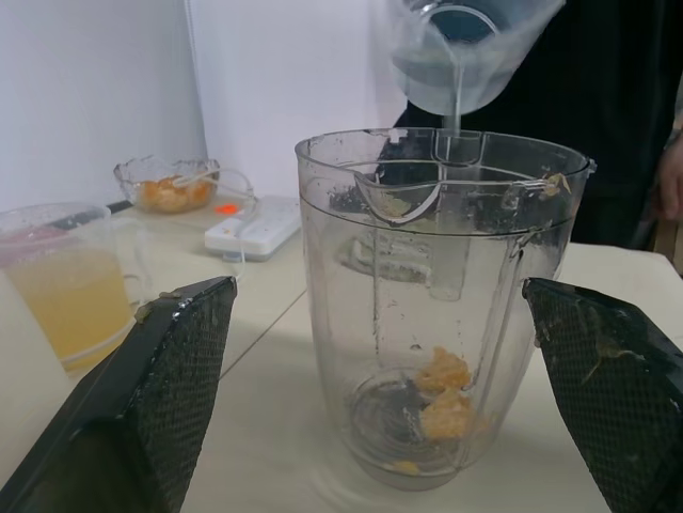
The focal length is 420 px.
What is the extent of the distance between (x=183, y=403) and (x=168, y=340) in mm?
12

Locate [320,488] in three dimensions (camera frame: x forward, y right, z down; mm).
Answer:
(234, -11, 129)

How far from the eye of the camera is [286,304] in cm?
40.9

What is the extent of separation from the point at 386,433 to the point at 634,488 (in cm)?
14.8

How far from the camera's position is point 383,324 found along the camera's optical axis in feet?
0.56

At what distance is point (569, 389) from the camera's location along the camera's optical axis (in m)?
0.08

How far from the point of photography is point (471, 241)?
14.4 centimetres

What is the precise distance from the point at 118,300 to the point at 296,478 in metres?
0.21

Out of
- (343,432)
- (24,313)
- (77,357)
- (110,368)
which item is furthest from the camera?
(77,357)

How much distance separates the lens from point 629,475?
64 mm

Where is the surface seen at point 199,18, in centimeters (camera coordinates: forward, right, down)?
(89.0, -30.2, -51.3)

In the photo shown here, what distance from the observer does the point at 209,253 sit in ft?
1.67

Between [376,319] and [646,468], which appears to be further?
[376,319]

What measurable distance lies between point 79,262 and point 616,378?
13.46 inches

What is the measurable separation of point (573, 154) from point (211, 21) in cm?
92.2

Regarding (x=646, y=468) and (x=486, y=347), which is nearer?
(x=646, y=468)

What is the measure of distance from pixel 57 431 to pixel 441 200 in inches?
4.57

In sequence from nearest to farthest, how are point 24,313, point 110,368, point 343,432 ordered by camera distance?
point 110,368 → point 24,313 → point 343,432

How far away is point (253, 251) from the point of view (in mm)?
485

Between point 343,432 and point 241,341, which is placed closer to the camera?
point 343,432

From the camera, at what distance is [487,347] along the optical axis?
17.6 centimetres

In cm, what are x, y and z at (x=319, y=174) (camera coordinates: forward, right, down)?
(16.2, -0.8, -3.2)

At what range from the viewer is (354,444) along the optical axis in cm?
21.9
